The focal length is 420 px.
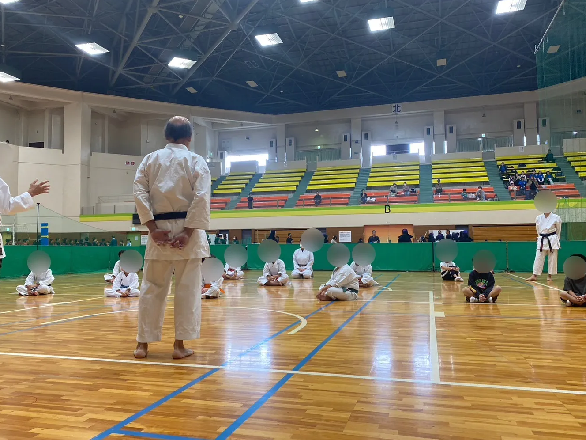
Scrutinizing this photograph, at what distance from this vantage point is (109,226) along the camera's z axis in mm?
21755

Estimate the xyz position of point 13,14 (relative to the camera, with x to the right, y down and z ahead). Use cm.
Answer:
(-1079, -792, 1598)

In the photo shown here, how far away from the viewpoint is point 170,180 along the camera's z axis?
288 cm

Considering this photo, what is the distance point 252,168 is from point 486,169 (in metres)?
13.6

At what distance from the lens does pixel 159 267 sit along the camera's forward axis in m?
2.92

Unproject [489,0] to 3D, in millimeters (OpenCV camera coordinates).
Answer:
(7530, -8414, 16418)

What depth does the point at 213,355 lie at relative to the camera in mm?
3048

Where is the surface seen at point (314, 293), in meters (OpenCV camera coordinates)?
(0.40, 1.37, 7.77)

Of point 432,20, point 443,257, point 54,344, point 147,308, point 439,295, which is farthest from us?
point 432,20

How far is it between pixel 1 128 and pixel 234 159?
537 inches

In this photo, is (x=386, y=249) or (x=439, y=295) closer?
(x=439, y=295)

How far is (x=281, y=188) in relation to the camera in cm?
2400

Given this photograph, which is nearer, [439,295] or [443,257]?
[439,295]

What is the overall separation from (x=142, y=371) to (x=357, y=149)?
2546 cm

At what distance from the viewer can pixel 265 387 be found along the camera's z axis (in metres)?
2.30

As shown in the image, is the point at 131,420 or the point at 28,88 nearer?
the point at 131,420

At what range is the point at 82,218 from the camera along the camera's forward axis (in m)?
22.1

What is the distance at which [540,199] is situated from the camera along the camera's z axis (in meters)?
7.66

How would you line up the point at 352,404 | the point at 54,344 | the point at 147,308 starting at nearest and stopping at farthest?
1. the point at 352,404
2. the point at 147,308
3. the point at 54,344

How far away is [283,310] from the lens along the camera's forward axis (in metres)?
5.57

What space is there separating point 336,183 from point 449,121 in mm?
8548

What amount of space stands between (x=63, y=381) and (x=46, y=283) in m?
6.49

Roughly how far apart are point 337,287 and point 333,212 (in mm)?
13507
